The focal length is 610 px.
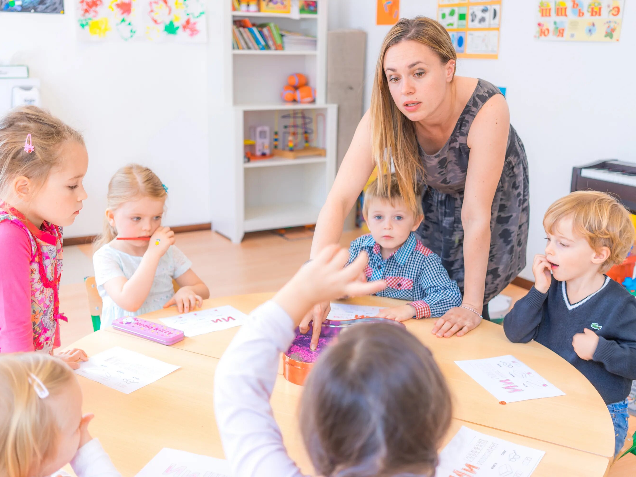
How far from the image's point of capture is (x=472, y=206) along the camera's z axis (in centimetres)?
161

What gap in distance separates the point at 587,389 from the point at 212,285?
259 cm

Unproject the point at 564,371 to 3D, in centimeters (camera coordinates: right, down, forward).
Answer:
(54, 29, 134)

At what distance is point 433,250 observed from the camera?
201cm

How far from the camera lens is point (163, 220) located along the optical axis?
4.48 m

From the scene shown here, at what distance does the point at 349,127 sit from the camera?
4675 mm

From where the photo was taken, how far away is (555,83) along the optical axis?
3.27 m

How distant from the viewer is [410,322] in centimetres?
157

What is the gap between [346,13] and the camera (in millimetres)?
4847

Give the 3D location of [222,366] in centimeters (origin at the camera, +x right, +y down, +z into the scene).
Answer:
(-11, 15, 70)

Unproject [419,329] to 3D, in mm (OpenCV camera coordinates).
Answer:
(253, 227, 1531)

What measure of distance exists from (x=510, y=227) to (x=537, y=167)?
1.71 metres

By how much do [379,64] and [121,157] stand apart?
306 centimetres

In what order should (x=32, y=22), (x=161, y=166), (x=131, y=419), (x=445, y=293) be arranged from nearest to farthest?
(x=131, y=419) < (x=445, y=293) < (x=32, y=22) < (x=161, y=166)

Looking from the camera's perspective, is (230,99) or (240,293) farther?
(230,99)

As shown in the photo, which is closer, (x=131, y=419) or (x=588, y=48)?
(x=131, y=419)

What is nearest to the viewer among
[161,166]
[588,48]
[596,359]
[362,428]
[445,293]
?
[362,428]

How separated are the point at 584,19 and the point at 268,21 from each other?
226 centimetres

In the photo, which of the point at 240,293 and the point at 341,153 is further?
the point at 341,153

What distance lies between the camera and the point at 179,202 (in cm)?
460

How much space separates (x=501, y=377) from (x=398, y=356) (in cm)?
77

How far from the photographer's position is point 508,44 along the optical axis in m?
3.50

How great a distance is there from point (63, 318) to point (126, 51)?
116 inches
